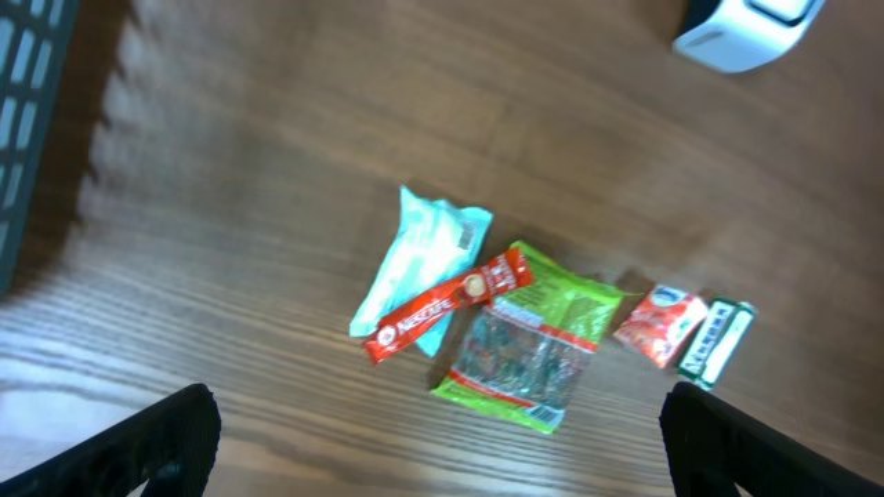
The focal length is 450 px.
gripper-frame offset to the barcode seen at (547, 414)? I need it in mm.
102 millimeters right, 262 millimeters down, 247 millimeters forward

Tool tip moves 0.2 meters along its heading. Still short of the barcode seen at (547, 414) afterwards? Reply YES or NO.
YES

